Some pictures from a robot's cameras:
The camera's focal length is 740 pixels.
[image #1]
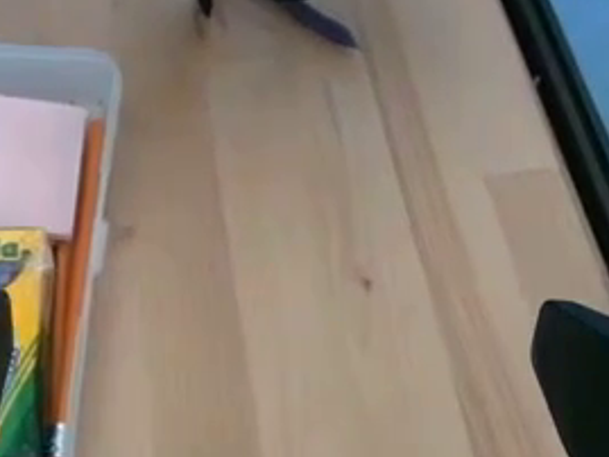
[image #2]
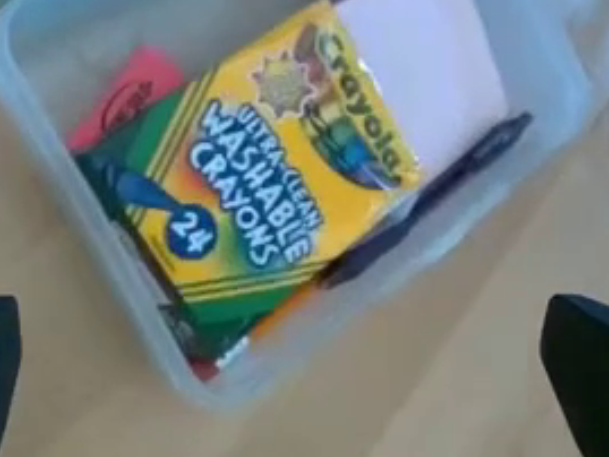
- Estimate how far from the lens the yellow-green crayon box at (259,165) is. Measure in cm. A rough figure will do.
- 22 cm.
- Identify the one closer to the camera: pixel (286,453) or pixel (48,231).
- Pixel (48,231).
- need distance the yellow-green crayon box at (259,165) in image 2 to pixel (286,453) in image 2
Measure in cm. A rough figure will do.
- 11 cm.
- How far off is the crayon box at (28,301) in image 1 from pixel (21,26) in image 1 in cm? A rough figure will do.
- 19 cm.
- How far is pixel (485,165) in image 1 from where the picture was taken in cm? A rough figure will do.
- 41 cm.
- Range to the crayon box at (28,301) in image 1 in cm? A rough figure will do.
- 29 cm.
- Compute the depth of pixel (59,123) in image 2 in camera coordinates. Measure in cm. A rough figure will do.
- 22 cm.
